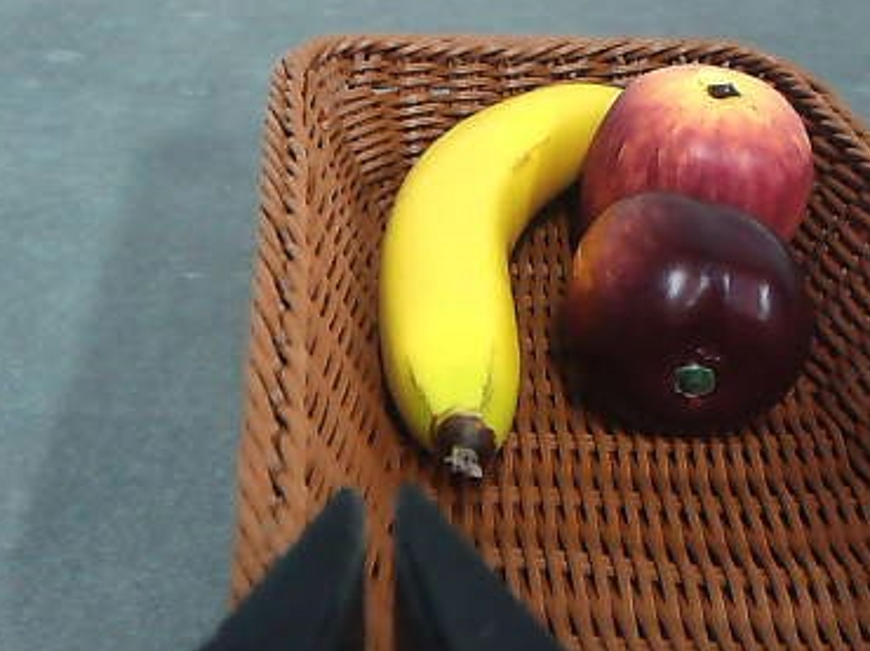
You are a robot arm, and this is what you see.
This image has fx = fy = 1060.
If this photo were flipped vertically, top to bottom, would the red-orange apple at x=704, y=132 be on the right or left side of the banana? Right
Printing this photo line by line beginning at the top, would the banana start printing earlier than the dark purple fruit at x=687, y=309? Yes
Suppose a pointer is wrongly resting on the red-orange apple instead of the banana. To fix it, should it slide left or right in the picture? Left
